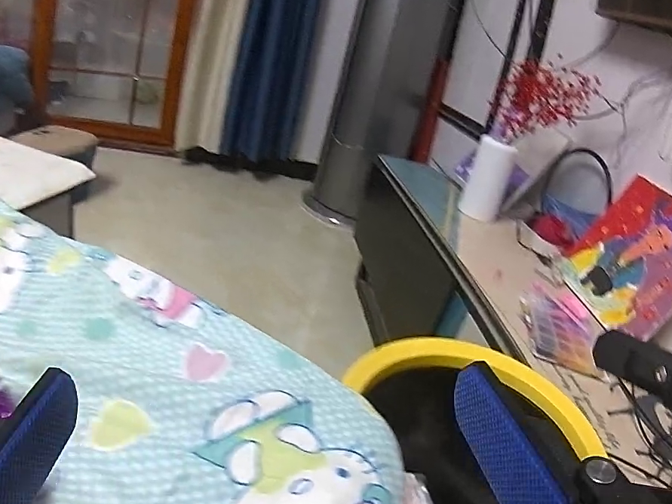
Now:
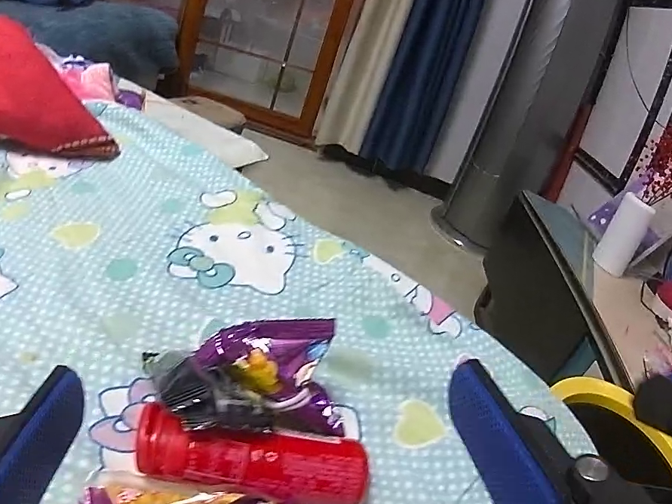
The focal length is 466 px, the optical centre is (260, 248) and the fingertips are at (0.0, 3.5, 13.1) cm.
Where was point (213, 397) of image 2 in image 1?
out of view
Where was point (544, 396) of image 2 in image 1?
[304, 375]
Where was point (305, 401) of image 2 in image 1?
out of view
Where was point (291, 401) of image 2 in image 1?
out of view
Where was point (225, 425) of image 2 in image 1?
out of view
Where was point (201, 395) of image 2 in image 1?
out of view
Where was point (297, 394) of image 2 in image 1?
out of view
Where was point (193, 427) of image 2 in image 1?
out of view
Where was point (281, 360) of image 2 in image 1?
out of view
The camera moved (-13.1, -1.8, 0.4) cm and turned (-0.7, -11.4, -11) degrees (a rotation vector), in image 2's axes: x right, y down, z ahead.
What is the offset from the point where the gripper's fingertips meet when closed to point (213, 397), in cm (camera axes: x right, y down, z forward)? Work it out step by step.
Same point in image 1: out of view, so can't triangulate
Depth ≈ 17.3 cm
Right of the camera ≈ -1.8 cm
Down from the camera ≈ 5.8 cm
Offset = (right, down, depth) − fingertips = (-1.8, 5.8, 17.3) − (0.0, 3.5, 13.1) = (-1.8, 2.3, 4.2) cm
If I closed now, would that point be between the fingertips? no
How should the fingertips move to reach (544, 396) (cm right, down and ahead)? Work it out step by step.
Same point in image 1: (304, 375)
Lens distortion: too large to triangulate
Depth ≈ 26.9 cm
Right of the camera ≈ 19.9 cm
Down from the camera ≈ 10.3 cm
Offset = (right, down, depth) − fingertips = (19.9, 10.3, 26.9) − (0.0, 3.5, 13.1) = (19.9, 6.8, 13.8) cm
If I closed now, would that point be between the fingertips? no
